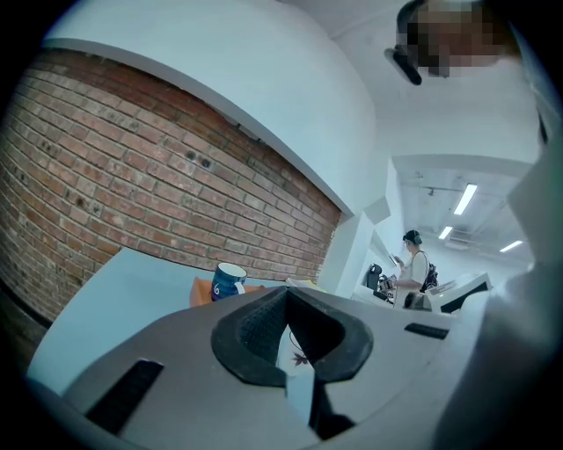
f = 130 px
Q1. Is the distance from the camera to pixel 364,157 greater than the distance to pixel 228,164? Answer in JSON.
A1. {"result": true}

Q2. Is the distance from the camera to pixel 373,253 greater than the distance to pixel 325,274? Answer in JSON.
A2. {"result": true}

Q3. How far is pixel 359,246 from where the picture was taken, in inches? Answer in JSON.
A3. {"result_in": 41.1}

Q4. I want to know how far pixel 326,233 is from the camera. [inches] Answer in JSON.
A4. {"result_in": 41.0}

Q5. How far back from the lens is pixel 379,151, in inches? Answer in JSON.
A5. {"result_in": 40.5}

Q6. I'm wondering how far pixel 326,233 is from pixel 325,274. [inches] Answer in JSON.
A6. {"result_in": 13.6}

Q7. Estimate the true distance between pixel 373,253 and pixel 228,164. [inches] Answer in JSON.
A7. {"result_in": 96.1}

